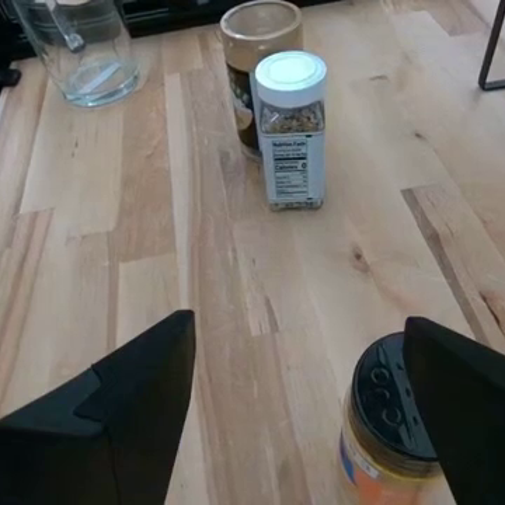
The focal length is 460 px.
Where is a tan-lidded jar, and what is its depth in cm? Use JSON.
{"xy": [263, 23], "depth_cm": 32.5}
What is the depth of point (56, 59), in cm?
43.5
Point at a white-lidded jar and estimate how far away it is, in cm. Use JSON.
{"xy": [291, 72], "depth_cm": 27.9}
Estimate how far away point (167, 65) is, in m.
0.506
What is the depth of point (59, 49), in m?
0.425
